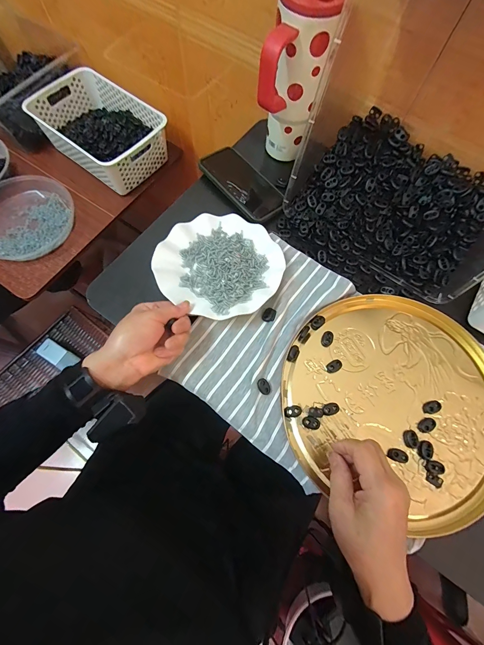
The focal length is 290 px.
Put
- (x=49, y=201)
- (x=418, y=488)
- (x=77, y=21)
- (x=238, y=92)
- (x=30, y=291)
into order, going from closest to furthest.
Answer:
(x=418, y=488) < (x=238, y=92) < (x=30, y=291) < (x=49, y=201) < (x=77, y=21)

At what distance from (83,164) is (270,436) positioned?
797mm

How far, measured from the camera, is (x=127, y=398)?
316mm

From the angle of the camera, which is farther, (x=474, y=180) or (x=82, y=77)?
(x=82, y=77)

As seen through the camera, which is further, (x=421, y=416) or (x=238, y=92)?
(x=238, y=92)

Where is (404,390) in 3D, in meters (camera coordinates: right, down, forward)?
(0.220, 0.093, 0.395)

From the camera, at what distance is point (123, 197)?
2.515ft

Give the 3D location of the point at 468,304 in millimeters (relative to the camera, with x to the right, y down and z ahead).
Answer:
(349, -27, 449)

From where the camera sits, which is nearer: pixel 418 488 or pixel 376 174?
pixel 418 488

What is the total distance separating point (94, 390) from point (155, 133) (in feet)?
2.161

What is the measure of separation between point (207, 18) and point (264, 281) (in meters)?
0.507

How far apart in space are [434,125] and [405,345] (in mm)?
328

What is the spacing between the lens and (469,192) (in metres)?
0.425

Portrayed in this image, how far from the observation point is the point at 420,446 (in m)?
0.368

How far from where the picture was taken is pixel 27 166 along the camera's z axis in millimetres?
812

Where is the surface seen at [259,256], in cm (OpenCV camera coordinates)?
(2.7, -10.1, 44.7)

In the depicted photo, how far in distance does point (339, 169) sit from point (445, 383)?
0.349 meters

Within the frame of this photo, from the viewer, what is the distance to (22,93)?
71.3 cm

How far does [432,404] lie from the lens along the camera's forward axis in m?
0.386

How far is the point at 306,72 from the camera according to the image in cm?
40.0

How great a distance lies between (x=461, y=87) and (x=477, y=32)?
0.176 ft

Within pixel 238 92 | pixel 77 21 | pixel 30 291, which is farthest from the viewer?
pixel 77 21

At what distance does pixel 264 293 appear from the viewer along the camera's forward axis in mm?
415
